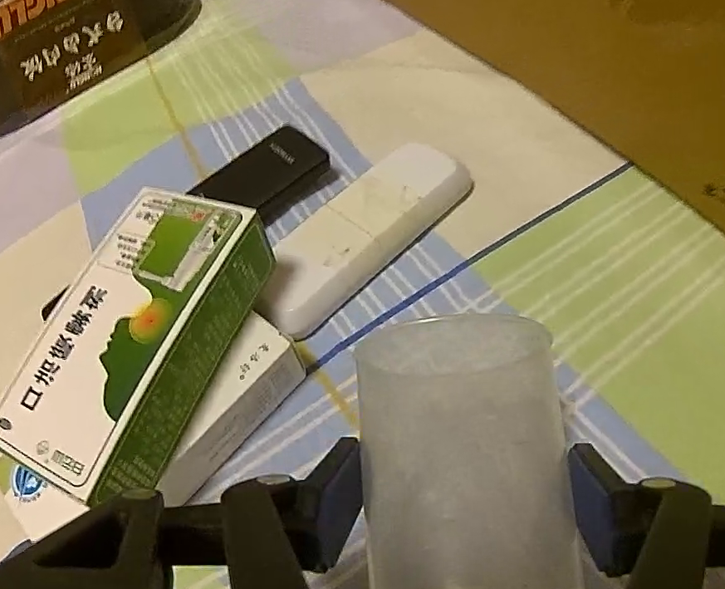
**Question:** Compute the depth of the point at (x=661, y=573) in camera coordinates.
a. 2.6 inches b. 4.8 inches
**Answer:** a. 2.6 inches

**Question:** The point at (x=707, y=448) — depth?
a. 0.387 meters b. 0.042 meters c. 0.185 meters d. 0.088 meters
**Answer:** c. 0.185 meters

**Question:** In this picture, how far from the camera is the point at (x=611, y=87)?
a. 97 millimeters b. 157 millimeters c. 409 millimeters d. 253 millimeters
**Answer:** d. 253 millimeters

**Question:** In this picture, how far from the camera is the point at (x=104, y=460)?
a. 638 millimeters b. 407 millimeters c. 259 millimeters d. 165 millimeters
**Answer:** d. 165 millimeters

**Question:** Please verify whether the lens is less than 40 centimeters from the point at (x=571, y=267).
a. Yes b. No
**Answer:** a. Yes

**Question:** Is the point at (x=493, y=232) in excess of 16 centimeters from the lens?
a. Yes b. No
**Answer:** a. Yes

